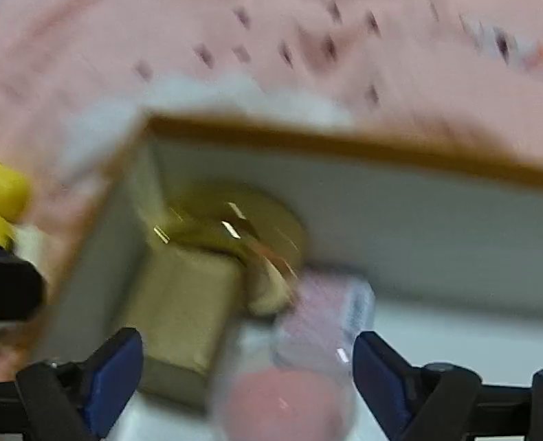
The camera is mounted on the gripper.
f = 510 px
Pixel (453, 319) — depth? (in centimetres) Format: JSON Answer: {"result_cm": 28.2}
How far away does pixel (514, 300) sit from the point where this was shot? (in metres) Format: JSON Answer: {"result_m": 0.275}
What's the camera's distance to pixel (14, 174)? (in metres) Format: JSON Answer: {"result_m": 0.337}
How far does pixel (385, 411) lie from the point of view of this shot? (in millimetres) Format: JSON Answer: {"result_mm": 103}
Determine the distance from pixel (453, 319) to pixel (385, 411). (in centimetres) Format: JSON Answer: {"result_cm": 19.8}
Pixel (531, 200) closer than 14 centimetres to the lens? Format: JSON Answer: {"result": false}
